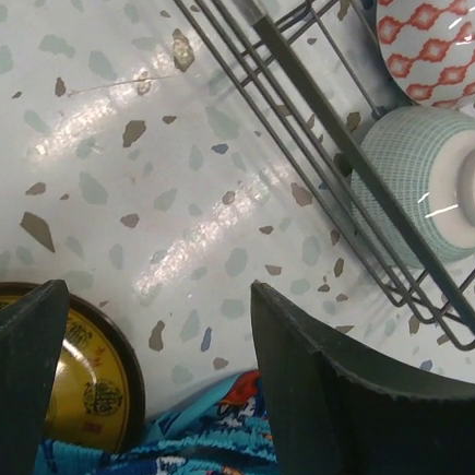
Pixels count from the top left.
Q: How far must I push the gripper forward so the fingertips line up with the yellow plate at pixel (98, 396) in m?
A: 0.010 metres
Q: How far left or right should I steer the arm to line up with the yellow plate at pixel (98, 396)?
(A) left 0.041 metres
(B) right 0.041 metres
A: (A)
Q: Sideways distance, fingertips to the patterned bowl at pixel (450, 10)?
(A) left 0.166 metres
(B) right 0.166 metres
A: (B)
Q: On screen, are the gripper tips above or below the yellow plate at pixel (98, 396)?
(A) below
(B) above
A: (B)
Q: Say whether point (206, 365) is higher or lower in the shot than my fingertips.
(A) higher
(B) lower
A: (B)
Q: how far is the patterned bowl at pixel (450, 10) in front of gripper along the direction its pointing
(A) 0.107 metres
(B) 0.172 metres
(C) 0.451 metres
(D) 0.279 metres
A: (B)
